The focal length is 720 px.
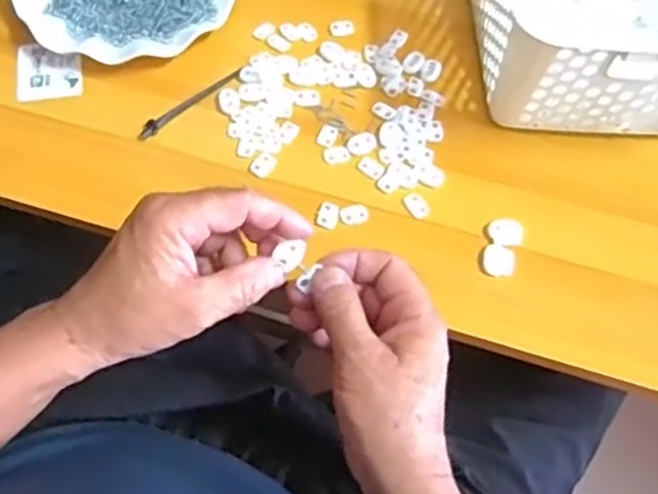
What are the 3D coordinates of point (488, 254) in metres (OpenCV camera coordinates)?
(0.107, 0.003, 0.503)

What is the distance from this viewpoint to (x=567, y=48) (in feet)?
1.532

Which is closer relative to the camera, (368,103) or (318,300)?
(318,300)

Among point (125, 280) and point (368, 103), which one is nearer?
point (125, 280)

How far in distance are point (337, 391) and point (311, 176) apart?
193mm

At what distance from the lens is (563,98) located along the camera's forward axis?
0.515m

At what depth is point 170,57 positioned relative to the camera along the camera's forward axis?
553 mm

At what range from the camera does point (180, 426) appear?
483 mm

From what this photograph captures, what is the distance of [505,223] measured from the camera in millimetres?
510

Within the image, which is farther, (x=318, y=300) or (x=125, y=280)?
(x=318, y=300)

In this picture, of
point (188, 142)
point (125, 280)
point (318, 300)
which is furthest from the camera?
point (188, 142)

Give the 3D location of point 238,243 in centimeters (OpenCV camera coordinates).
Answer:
(-5.4, -0.3, 42.0)

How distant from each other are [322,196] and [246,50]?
0.493ft

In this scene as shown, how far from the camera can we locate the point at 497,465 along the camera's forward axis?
1.685 feet

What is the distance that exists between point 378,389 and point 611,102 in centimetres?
28.4

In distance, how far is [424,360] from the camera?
1.265 feet

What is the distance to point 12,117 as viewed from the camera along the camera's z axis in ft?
1.704

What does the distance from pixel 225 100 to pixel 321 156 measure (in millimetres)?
88

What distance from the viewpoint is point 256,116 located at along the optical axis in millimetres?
541

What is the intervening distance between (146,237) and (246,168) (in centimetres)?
16.9

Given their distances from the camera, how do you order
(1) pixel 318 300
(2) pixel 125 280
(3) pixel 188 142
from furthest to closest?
(3) pixel 188 142 → (1) pixel 318 300 → (2) pixel 125 280

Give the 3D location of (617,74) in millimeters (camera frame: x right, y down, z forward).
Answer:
(187, -115, 486)

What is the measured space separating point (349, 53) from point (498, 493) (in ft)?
1.133
